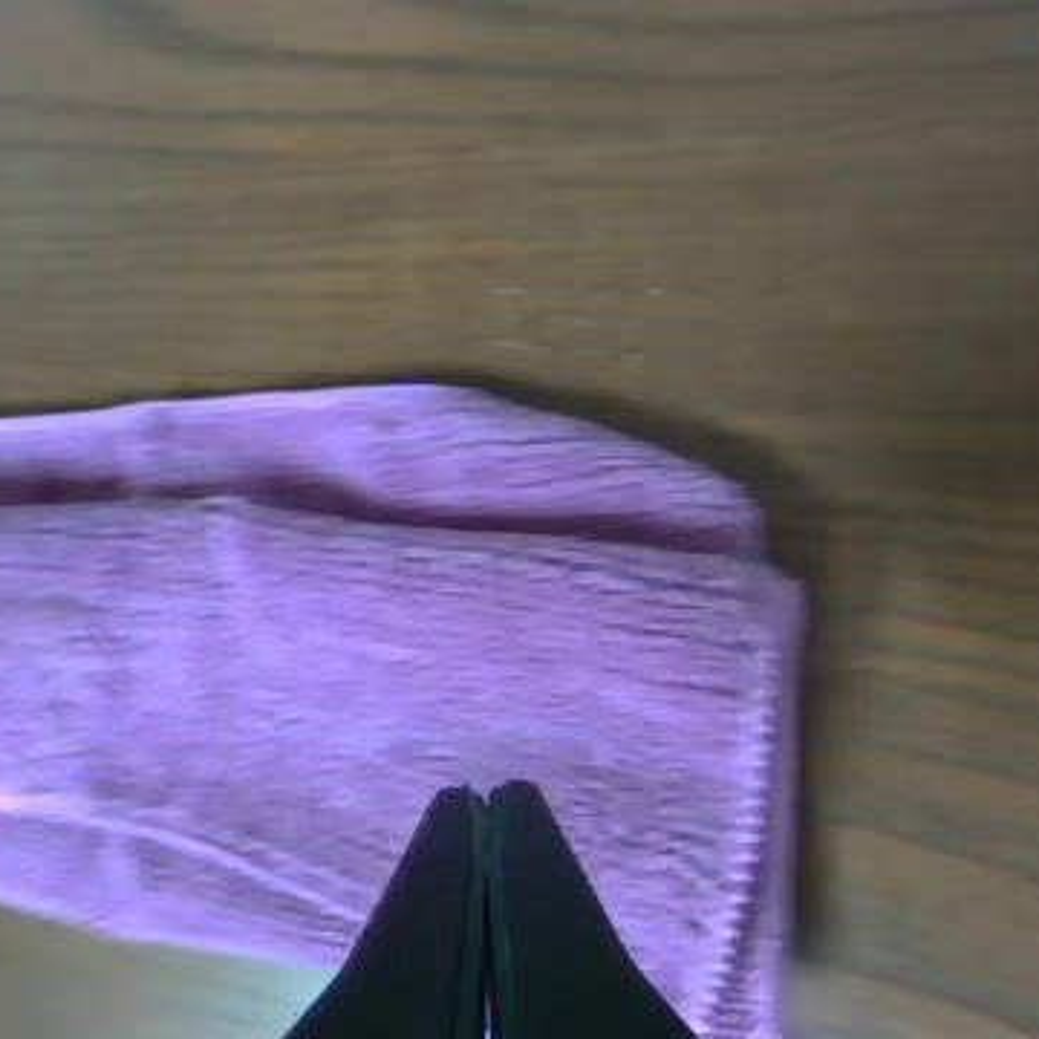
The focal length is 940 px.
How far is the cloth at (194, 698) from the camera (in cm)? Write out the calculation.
Actual size ≈ 12.6 cm
Edges: (154, 941), (245, 397)
Size in pixels = √((245 − 154)² + (941 − 397)²) = 552 px
Depth = focal length × actual size / size in pixels = 940 × 12.6 / 552 = 21.5 cm
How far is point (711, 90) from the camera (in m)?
0.199
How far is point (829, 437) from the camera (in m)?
0.181
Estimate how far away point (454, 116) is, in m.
0.221
